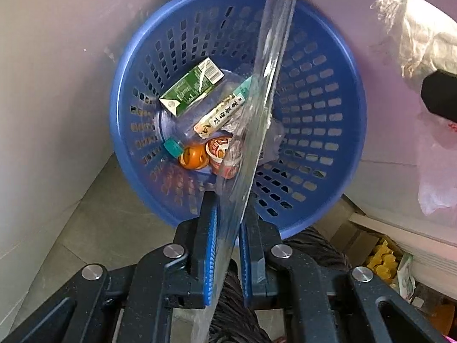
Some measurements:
If you read the photo like a line of Hebrew text, does the blue perforated trash basket @ (x=314, y=103) come before or after the middle?
before
To protect a centred gripper from the blue perforated trash basket @ (x=314, y=103), on which side should a bumper pad go, right or left?
right
